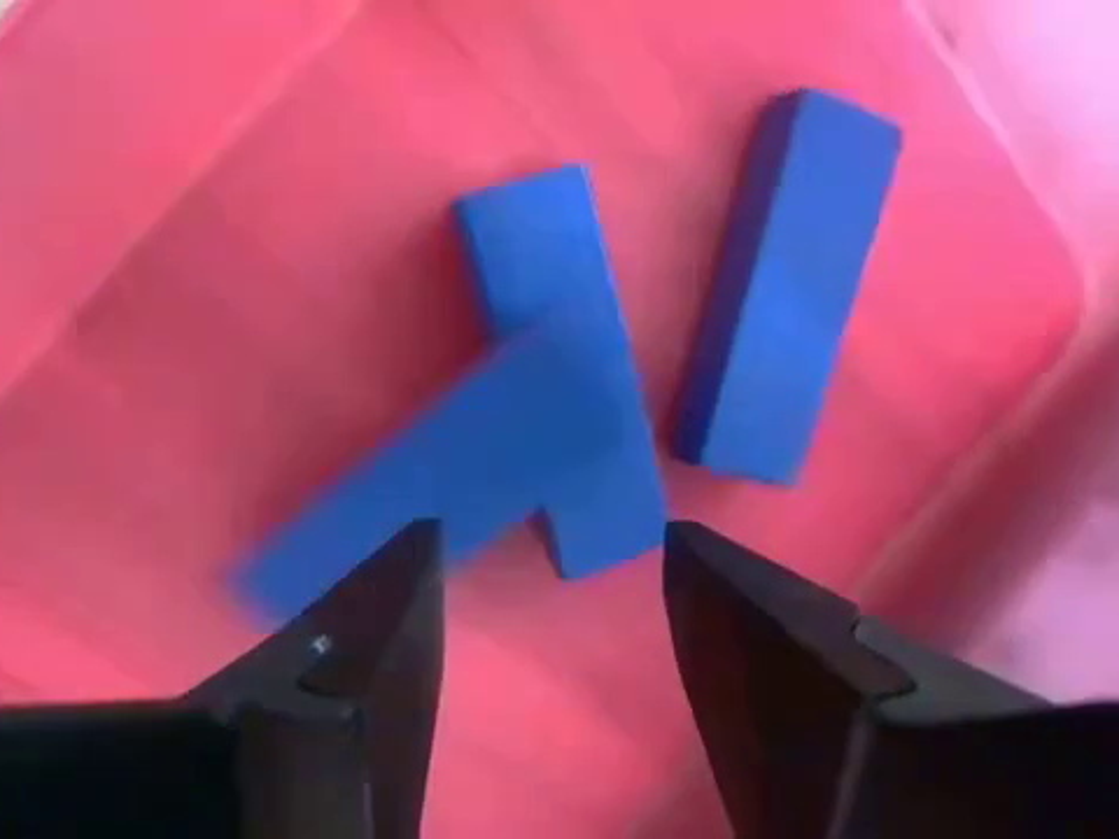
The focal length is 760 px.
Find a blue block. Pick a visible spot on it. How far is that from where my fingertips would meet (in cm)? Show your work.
Where the fingertips would meet: at (574, 549), depth ≈ 10.9 cm
Blue block: at (826, 147), depth ≈ 13.7 cm
Ahead = object depth - fingertip depth = 13.7 - 10.9 = 2.8 cm
Right of the fingertips ≈ 4.9 cm
Down from the fingertips ≈ -6.8 cm
Straight-line distance = sqrt(ahead^2 + right^2 + down^2) = sqrt(2.8^2 + 4.9^2 + (-6.8)^2) = 8.8 cm
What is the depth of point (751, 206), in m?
0.14
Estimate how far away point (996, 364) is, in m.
0.18
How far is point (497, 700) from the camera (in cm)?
16.9
